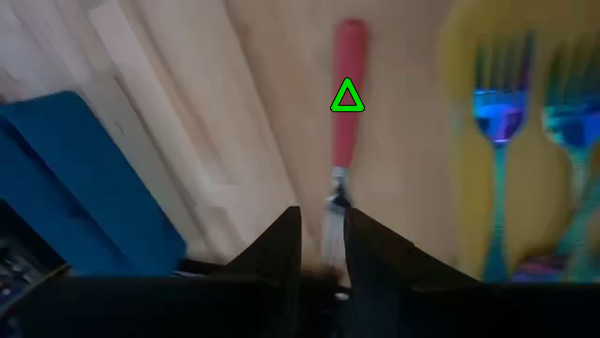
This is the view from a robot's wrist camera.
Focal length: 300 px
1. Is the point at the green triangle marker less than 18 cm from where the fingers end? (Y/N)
Y
